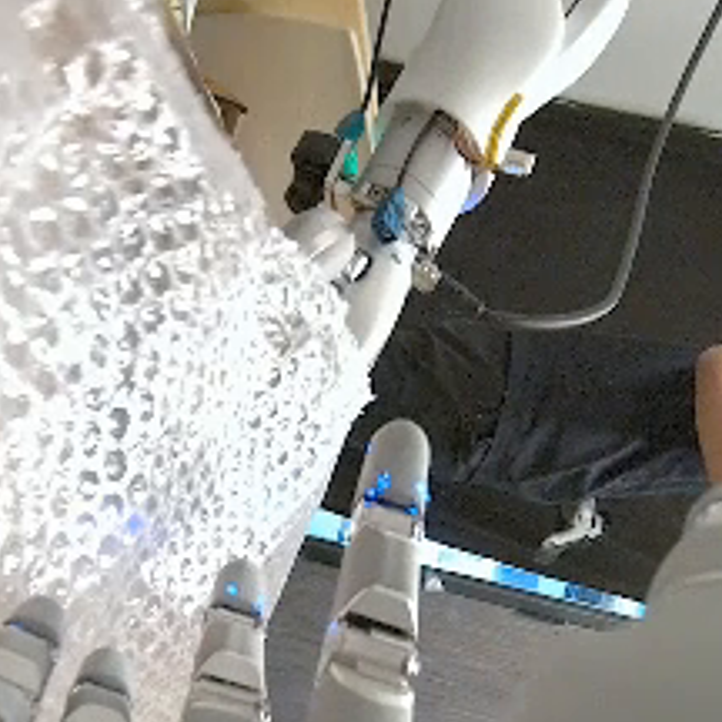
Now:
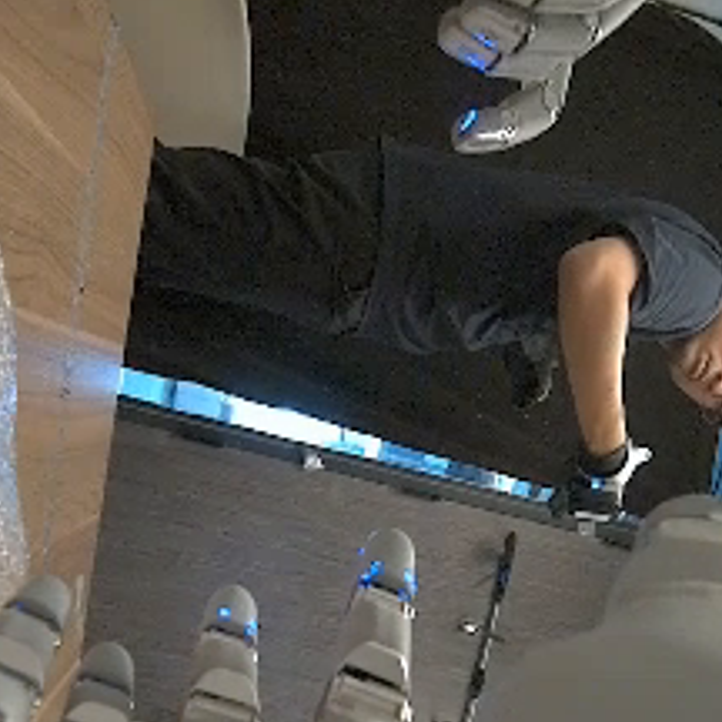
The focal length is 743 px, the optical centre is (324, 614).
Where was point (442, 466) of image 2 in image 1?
[556, 587]
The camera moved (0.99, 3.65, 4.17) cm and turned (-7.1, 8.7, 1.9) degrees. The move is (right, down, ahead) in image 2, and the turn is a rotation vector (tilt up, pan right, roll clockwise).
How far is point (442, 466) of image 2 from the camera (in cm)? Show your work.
Same point in image 1: (556, 587)
Lens distortion: small, but non-square pixels can throw off triangulation
Depth by eye ≈ 203.4 cm
